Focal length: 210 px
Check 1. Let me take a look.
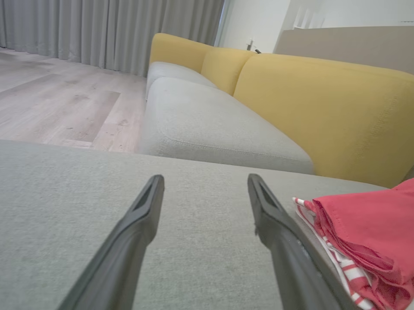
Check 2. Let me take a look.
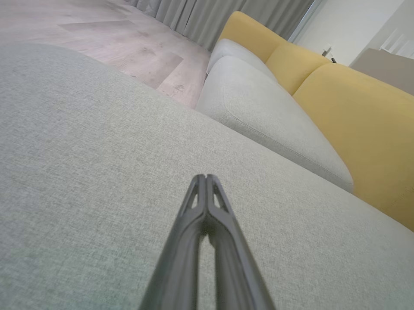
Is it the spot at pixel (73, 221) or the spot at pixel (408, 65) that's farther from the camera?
spot at pixel (408, 65)
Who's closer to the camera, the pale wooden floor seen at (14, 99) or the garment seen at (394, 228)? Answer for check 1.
garment
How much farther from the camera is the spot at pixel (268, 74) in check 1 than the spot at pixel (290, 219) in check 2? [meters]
0.95
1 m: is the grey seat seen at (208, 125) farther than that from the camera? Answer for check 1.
Nope
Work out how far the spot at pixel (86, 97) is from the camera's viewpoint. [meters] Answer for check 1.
1.74
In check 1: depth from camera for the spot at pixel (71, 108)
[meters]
1.45
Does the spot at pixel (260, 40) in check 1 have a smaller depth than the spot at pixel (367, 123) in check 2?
Nope
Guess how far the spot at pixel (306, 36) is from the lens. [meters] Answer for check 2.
2.65
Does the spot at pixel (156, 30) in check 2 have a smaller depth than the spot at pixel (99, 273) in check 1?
Nope
